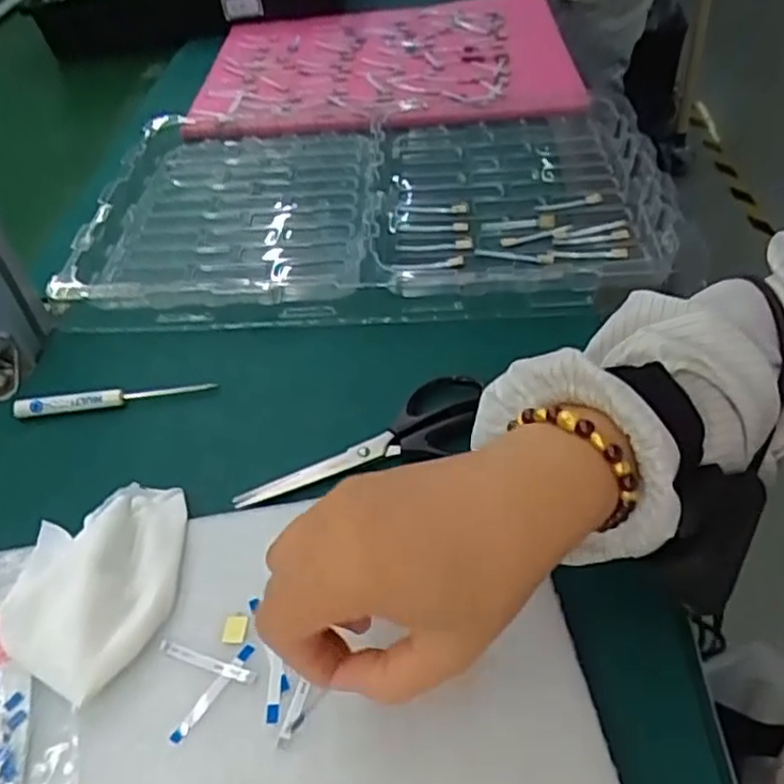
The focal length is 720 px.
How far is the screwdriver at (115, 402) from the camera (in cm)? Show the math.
Edge pixels: (12, 410), (218, 385)
True size across the line of sight: about 13.6 cm
Apparent size = sqrt((218 - 12)^2 + (410 - 385)^2) = 208 px
Depth = focal length * true size / apparent size = 720 * 13.6 / 208 = 47.1 cm
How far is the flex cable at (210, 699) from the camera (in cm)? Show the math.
Edge pixels: (252, 644), (171, 744)
True size across the line of sight: about 5.8 cm
Apparent size = sqrt((252 - 171)^2 + (744 - 644)^2) = 129 px
Depth = focal length * true size / apparent size = 720 * 5.8 / 129 = 32.4 cm
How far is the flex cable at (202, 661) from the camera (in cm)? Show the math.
Edge pixels: (160, 646), (253, 679)
True size across the line of sight: about 4.6 cm
Apparent size = sqrt((253 - 160)^2 + (679 - 646)^2) = 99 px
Depth = focal length * true size / apparent size = 720 * 4.6 / 99 = 33.5 cm
